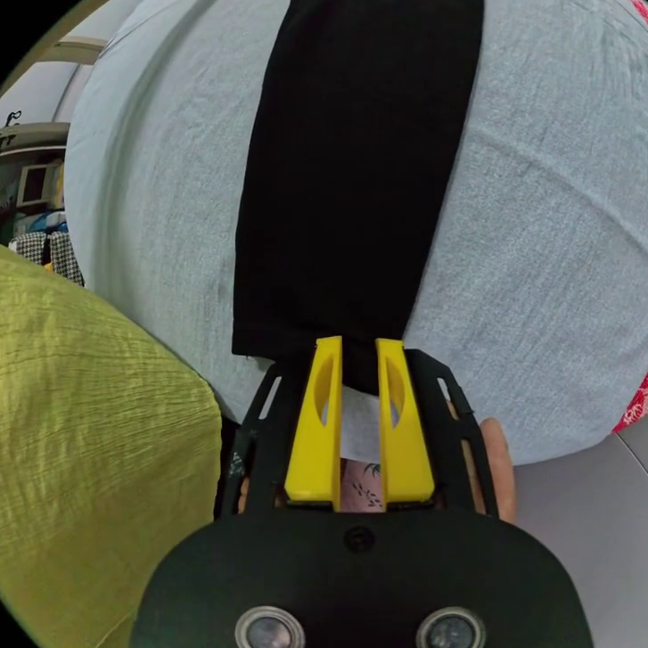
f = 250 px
camera distance: the spot at (216,226) less than the spot at (399,143)? Answer yes or no.
No

Say which is nearer to the lens: the spot at (512,211) or the spot at (162,213).
spot at (512,211)

How far does the camera sit from the spot at (265,339)? (Unit: cm) Roughly is fine. Just the number.
25

Estimate the camera's range to the spot at (455,336). (Unit: cm) Roughly is fine. Just the number.
20

What distance is there between the spot at (455,336) and the spot at (399,143)? (Unit: cm) Roughly is fine. Just the number.
17

